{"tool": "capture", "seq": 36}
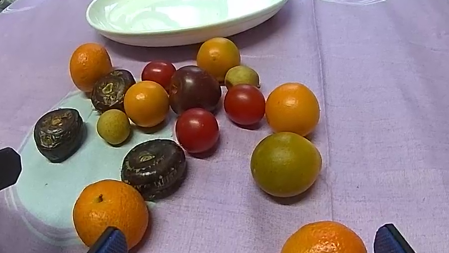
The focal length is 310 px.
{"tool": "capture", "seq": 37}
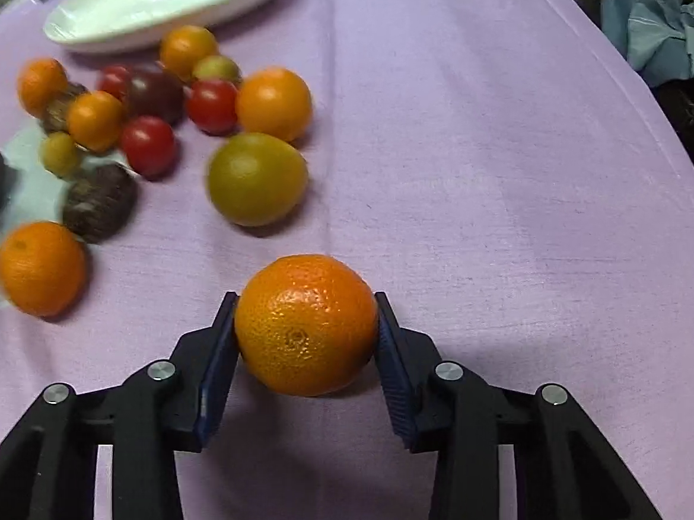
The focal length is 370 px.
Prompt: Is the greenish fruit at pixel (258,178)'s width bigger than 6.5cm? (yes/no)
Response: No

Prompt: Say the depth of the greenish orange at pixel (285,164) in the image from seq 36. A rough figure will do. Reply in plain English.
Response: In camera coordinates, the greenish orange at pixel (285,164) in the image from seq 36 has a depth of 17cm.

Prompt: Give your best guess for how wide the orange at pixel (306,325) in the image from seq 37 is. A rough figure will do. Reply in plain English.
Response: The orange at pixel (306,325) in the image from seq 37 measures 4cm across.

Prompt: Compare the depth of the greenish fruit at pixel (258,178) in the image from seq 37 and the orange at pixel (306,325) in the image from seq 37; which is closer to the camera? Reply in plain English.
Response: Of the greenish fruit at pixel (258,178) in the image from seq 37 and the orange at pixel (306,325) in the image from seq 37, nearest the camera position is the orange.

